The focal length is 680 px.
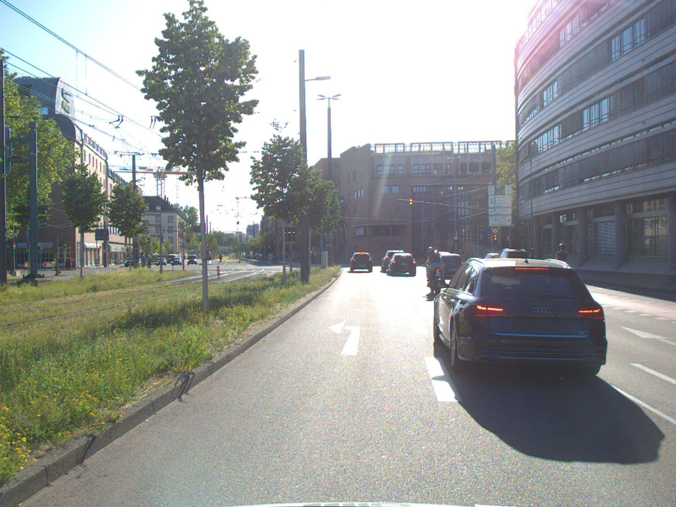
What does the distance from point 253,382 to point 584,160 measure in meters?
42.4

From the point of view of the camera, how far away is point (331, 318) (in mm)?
15903

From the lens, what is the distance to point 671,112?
35.2 m

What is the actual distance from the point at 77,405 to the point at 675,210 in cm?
3662

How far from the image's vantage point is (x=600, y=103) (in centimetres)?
4387

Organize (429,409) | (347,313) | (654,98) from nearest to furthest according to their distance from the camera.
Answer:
(429,409) → (347,313) → (654,98)

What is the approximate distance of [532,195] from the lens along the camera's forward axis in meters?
57.5

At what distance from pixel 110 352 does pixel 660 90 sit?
35.4 meters

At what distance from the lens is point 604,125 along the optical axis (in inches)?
1678

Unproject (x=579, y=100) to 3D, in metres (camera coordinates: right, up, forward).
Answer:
(16.37, 9.90, 46.74)

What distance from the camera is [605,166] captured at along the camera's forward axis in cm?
4291

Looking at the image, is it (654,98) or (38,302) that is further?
(654,98)

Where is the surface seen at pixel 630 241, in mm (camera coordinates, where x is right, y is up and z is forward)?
(17964, 708, 42436)

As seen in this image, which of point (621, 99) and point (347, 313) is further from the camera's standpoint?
point (621, 99)

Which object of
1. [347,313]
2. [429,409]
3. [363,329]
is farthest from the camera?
[347,313]

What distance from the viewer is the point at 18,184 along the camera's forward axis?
6216 cm

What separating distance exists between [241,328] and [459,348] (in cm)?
481

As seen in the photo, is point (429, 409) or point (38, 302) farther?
point (38, 302)

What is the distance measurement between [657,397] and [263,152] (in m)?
19.5

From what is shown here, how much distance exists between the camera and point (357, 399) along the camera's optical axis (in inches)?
283

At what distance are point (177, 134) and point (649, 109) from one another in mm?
31502

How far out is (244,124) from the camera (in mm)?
13874

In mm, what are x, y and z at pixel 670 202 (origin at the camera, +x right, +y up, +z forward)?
(17469, 2544, 36277)
